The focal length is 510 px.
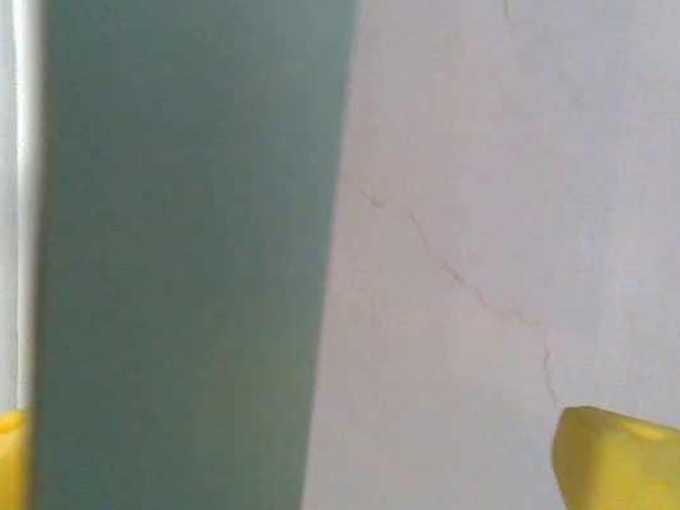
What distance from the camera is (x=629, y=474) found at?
0.075 m

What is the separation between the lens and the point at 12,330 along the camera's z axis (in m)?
0.150

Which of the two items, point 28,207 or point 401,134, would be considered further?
point 401,134

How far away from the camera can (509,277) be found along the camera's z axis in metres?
0.271

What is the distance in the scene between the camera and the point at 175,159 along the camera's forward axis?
6.30 inches

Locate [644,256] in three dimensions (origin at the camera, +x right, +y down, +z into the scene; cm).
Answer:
(20.0, 0.1, 34.1)

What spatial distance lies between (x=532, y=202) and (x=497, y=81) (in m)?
0.068

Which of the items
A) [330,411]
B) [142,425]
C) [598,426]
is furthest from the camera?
[330,411]

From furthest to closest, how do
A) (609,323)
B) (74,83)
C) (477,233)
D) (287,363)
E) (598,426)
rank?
(609,323) > (477,233) > (287,363) > (74,83) > (598,426)

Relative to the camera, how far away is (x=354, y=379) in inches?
9.03

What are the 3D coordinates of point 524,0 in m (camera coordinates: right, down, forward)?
(0.086, -0.118, 0.236)

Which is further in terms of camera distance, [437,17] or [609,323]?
[609,323]

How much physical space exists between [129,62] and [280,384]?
130 millimetres

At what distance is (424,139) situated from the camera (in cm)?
22.1

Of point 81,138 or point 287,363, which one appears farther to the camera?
point 287,363

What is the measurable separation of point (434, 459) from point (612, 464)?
0.206 m

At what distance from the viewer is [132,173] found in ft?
0.500

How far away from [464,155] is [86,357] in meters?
0.177

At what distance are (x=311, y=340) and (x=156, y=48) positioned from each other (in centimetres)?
12.3

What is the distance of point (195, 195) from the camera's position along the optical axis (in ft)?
0.543

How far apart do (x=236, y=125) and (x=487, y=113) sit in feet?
0.413

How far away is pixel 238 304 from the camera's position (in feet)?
0.600

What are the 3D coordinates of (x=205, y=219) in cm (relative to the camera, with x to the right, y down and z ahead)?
(-4.5, -1.2, 16.9)
